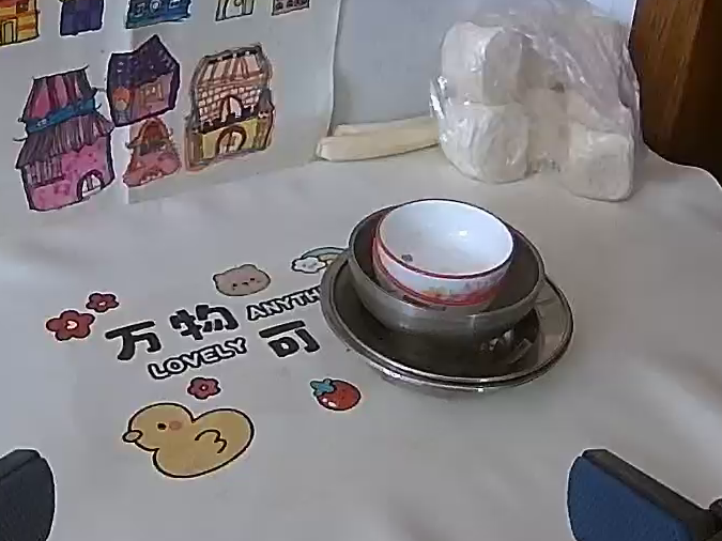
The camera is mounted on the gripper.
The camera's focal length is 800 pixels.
Where in the image do you see the yellow duck, and how far from the camera (in cm)?
=> [187, 438], 45.7 centimeters
Depth of the metal bowl at [522, 291] from the viewer?
=> ~49.6 centimeters
